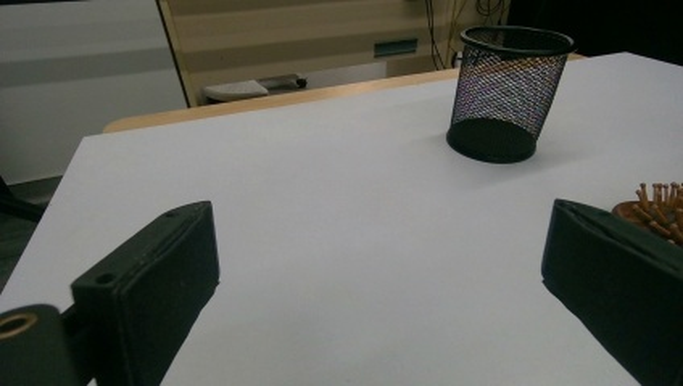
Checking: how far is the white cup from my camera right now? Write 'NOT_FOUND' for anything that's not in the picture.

NOT_FOUND

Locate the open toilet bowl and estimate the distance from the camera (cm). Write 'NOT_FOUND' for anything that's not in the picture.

NOT_FOUND

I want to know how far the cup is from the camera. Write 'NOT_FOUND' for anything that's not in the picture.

27.9 centimeters

